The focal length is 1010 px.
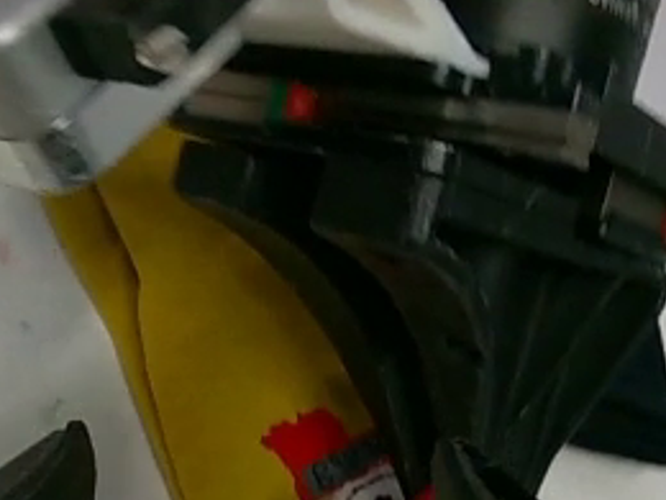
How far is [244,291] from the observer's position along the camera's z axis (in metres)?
0.246

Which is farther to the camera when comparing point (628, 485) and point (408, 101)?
point (628, 485)

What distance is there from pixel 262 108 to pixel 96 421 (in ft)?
0.312

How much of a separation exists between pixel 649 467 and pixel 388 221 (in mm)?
224

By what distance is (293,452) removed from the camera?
0.240m

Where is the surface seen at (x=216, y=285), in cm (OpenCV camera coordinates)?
(-2.8, 0.9, 24.2)

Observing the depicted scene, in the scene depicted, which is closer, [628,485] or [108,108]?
[108,108]

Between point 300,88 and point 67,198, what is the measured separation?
0.317ft

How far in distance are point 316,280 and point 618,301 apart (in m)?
0.068

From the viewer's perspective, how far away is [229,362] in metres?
0.238

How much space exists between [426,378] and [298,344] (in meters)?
0.059

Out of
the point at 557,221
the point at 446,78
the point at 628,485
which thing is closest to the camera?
the point at 446,78

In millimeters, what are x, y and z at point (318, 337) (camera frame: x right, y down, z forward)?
(-4, 22, 251)

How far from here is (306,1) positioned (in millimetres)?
141

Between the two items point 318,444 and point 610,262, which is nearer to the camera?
point 610,262

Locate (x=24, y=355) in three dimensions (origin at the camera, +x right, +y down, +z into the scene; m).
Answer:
(-0.069, 0.024, 0.220)

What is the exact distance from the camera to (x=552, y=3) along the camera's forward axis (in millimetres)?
172

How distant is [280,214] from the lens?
17.4 centimetres

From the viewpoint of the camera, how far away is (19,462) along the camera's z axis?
4.98 inches

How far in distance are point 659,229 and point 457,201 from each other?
0.214 feet

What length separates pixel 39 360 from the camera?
0.222 meters

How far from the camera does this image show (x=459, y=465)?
127 millimetres

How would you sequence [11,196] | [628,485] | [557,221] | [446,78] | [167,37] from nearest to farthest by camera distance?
[167,37]
[446,78]
[557,221]
[11,196]
[628,485]
